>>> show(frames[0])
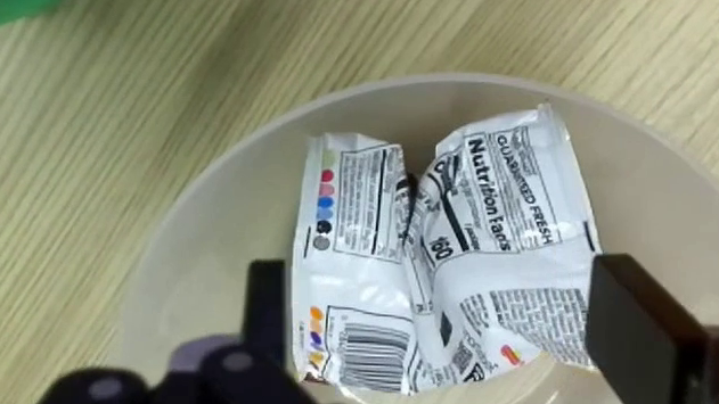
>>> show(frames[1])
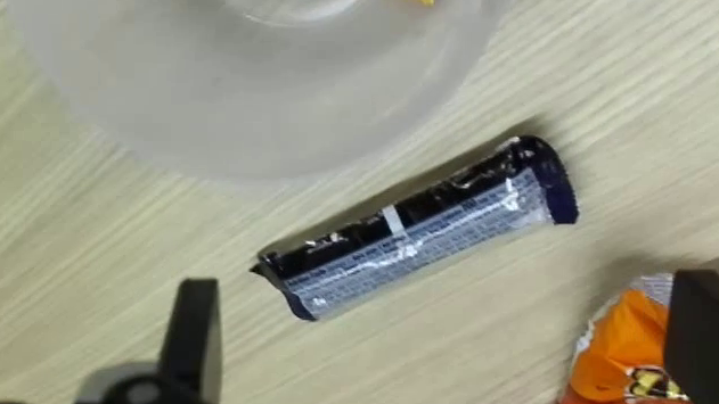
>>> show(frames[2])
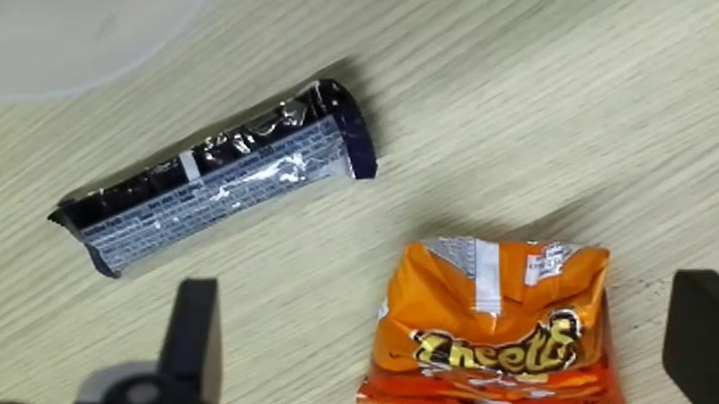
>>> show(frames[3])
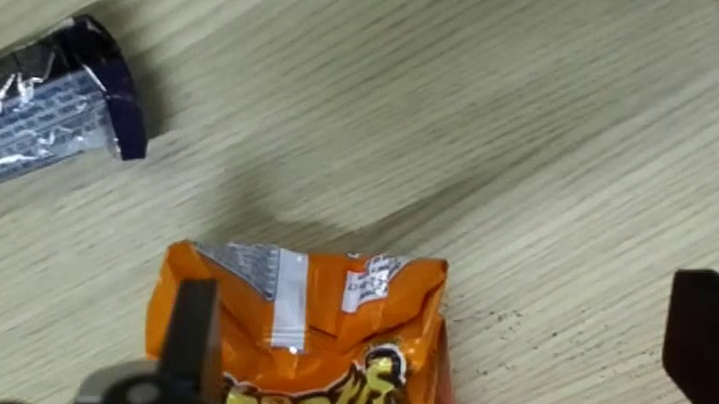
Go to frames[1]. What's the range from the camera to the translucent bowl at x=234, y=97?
Approx. 14.8 in.
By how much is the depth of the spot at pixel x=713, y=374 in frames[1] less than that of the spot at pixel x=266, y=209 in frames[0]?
6.0 in.
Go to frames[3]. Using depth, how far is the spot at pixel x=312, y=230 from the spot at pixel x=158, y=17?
Approx. 3.3 in.
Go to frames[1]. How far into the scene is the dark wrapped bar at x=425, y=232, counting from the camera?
Approx. 15.5 in.
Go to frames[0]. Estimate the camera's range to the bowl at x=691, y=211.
Approx. 9.7 in.
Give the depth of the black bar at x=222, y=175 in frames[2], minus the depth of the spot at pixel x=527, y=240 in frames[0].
3.3 in.
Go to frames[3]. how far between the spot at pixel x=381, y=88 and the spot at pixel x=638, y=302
Approx. 4.3 in.
